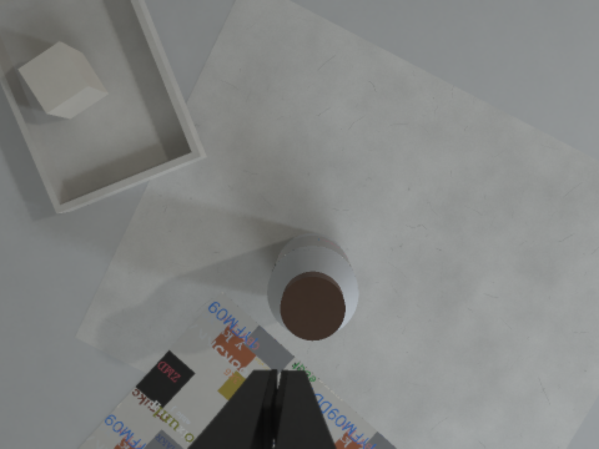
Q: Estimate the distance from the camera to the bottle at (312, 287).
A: approximately 0.236 m
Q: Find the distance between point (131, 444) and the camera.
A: approximately 0.351 m
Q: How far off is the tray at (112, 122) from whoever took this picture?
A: approximately 0.327 m
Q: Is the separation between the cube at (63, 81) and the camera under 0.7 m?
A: yes
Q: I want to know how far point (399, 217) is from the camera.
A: approximately 0.331 m
